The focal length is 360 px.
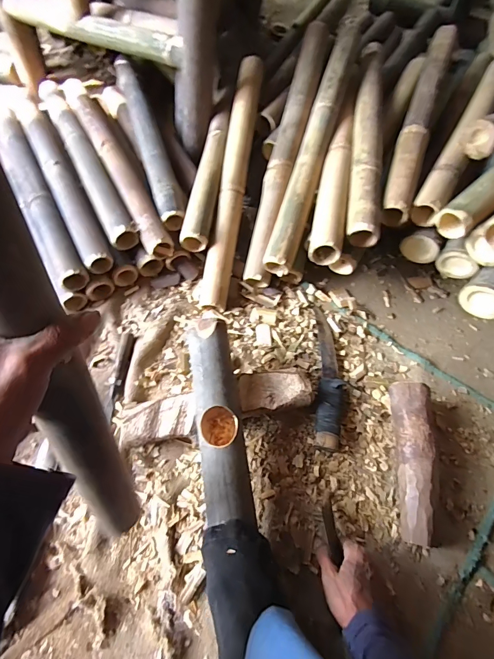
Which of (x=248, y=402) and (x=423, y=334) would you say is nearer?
(x=248, y=402)

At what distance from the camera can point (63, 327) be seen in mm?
272

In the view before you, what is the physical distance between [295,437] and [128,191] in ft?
2.014

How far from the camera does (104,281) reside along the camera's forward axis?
0.750 m

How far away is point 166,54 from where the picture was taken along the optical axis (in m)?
0.819

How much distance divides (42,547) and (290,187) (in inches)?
30.99

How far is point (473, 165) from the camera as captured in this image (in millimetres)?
794

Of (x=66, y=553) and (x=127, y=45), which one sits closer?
(x=66, y=553)

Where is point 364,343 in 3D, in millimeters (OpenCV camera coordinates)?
(236, 29, 731)

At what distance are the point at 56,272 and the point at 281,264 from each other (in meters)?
0.441

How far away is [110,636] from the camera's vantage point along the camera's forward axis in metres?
0.518

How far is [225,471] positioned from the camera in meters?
0.524

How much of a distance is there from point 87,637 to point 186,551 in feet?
0.561

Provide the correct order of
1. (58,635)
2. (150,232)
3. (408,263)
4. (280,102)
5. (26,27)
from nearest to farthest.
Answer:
(58,635)
(150,232)
(408,263)
(280,102)
(26,27)

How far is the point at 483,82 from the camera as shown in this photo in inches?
34.97

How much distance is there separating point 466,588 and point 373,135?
32.06 inches

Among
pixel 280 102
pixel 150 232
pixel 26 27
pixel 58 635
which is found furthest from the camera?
pixel 26 27

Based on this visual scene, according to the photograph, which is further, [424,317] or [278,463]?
[424,317]

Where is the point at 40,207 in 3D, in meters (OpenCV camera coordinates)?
(-0.443, -0.263, 0.778)

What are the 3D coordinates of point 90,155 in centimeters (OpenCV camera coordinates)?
(-37.4, -41.4, 86.3)

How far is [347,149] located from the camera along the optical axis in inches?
29.81

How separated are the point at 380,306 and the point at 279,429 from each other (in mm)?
345

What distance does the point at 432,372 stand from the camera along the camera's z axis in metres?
0.702
